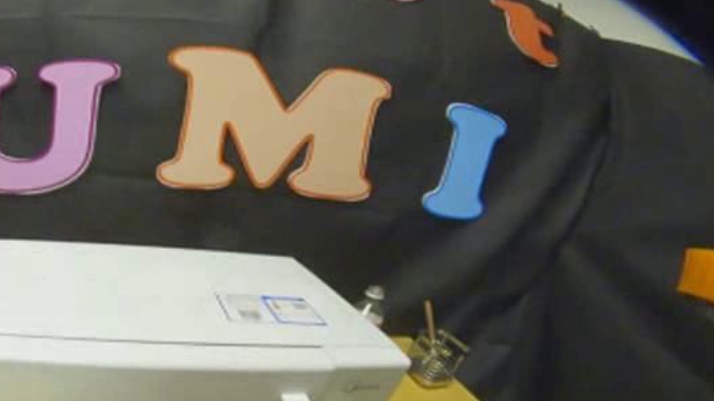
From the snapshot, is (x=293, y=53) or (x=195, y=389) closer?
(x=195, y=389)

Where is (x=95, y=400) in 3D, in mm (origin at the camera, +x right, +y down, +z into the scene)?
(-157, 141, 205)

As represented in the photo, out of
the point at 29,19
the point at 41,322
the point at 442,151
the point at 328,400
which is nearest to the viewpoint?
the point at 41,322

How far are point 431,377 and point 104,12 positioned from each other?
888 millimetres

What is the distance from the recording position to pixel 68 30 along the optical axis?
0.535 meters

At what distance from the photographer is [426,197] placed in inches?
32.36

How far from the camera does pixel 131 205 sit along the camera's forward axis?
23.82 inches

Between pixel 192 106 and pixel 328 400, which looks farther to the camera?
pixel 192 106

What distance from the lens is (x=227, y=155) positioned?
67.3 centimetres

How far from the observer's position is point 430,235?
2.775 ft

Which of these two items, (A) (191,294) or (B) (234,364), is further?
(A) (191,294)

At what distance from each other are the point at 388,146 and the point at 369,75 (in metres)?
0.147

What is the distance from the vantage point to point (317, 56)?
73.4 cm

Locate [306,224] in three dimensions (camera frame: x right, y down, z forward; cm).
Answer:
(-8.9, 5.0, 76.3)

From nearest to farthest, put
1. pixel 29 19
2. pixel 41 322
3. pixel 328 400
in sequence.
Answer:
pixel 41 322 → pixel 328 400 → pixel 29 19

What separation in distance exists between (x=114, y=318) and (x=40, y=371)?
0.076m

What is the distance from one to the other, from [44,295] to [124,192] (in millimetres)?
375

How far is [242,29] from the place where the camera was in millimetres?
672

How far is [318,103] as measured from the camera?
2.422 ft

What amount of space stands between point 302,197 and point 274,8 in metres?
0.387

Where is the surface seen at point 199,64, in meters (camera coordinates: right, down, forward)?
(-0.219, -0.253, 0.632)

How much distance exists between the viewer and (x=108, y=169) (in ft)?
1.908

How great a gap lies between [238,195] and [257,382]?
47.5cm
